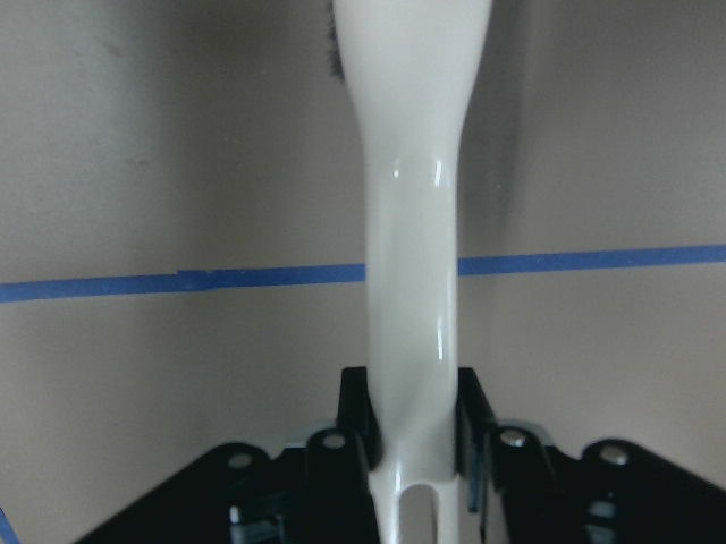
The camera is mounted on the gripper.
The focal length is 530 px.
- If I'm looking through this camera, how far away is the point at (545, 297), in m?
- Roughly 0.272 m.
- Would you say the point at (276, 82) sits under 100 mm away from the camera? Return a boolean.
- False
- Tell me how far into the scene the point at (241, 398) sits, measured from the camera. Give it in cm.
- Roughly 28.9 cm.
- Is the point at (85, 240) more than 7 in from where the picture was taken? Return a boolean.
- True
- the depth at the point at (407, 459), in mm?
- Roughly 140 mm.
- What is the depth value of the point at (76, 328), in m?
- Roughly 0.261 m.
